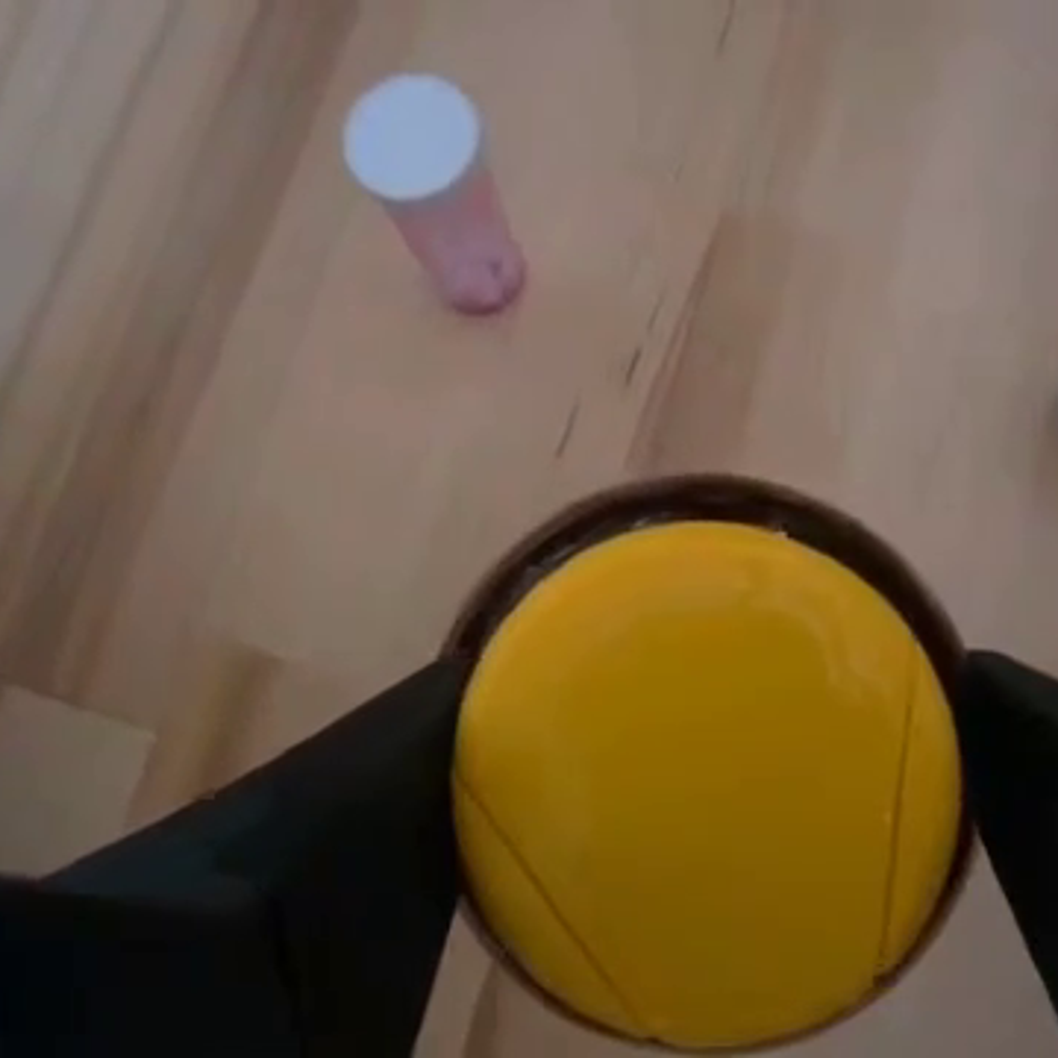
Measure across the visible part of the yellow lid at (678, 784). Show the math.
Real span ≈ 4.6 cm
Endpoints: (454, 784), (959, 784)
Apparent span = 959 - 454 = 505 px
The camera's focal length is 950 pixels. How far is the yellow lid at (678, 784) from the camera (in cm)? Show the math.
Distance = focal length · real span / apparent span = 950 · 4.6 / 505 = 8.7 cm
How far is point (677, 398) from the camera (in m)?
0.233
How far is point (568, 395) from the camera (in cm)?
23.4
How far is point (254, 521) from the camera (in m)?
0.232
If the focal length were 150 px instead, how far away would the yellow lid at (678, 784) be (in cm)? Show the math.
Distance = focal length · real span / apparent span = 150 · 4.6 / 505 = 1.4 cm
